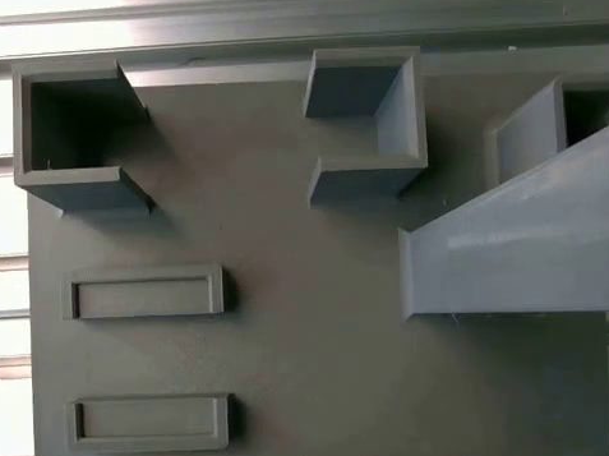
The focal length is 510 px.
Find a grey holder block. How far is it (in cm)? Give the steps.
Location: (73, 106)
Edge pixels: (80, 61), (82, 209)
Span in pixels = √((82 − 80)² + (209 − 61)²) = 148 px
Real span ≈ 4.9 cm
Distance from the camera = focal length × real span ÷ span in pixels = 510 × 4.9 ÷ 148 = 16.9 cm
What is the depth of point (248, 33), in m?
0.198
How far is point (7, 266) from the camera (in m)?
0.200
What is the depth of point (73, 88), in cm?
16.4
